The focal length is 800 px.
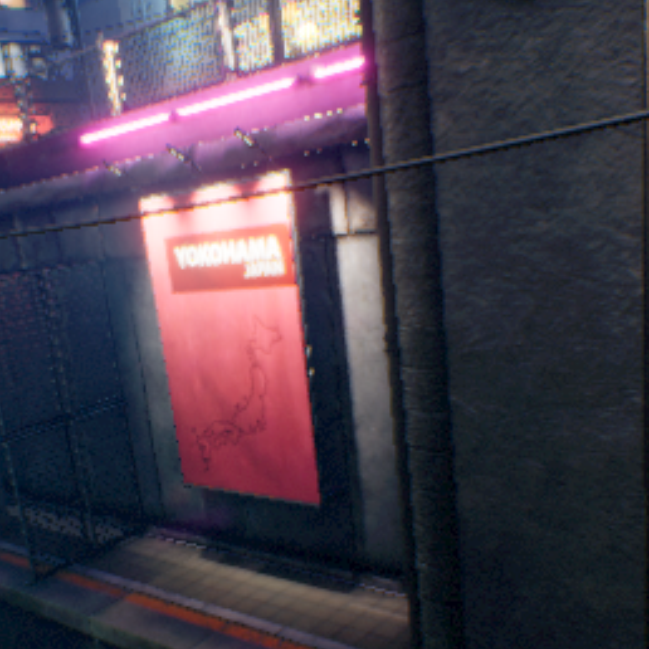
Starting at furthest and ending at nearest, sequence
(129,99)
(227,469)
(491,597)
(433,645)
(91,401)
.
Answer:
1. (129,99)
2. (91,401)
3. (227,469)
4. (433,645)
5. (491,597)

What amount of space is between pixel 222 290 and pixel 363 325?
1985 mm

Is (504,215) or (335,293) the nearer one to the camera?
(504,215)

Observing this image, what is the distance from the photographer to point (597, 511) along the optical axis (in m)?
6.53

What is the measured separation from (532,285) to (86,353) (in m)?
9.62

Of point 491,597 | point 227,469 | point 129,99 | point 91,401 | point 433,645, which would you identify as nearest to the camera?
point 491,597

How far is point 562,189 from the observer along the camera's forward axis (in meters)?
6.31

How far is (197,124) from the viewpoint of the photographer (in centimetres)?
1215

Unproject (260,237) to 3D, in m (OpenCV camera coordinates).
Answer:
(-0.90, -1.07, 10.57)

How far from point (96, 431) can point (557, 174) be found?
9144 mm

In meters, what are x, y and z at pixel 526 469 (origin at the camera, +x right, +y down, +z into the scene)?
(1.60, 1.22, 6.80)

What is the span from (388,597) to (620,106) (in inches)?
281

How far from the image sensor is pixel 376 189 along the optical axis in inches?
322

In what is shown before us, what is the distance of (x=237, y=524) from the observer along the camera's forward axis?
12707mm

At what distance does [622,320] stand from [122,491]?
10.5 metres

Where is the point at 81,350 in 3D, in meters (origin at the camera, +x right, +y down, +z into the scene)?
(-4.46, 0.49, 14.20)

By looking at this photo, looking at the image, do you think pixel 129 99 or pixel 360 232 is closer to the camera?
pixel 360 232

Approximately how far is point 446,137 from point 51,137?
9509 mm

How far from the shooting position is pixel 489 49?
645 centimetres

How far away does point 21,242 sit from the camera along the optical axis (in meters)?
14.6

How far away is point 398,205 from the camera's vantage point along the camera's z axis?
7534 mm

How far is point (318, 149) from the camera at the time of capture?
34.2 feet

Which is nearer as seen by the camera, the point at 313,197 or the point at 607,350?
the point at 607,350
